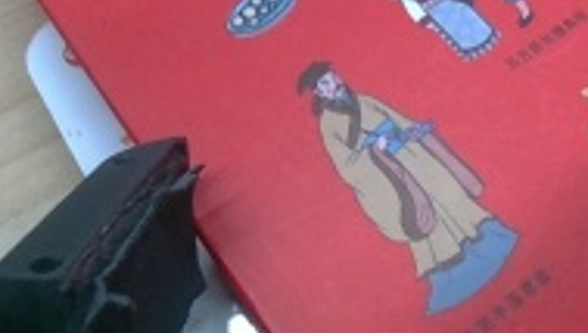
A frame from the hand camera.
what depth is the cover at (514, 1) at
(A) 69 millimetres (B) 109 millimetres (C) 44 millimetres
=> B
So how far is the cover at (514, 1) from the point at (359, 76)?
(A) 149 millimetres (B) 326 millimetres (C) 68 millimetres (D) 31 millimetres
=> D
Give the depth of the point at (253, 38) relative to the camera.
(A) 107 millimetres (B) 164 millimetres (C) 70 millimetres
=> A
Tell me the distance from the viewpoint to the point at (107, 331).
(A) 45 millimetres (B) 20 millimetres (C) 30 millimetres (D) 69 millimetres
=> D
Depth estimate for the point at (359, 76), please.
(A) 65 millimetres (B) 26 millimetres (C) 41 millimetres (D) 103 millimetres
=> D
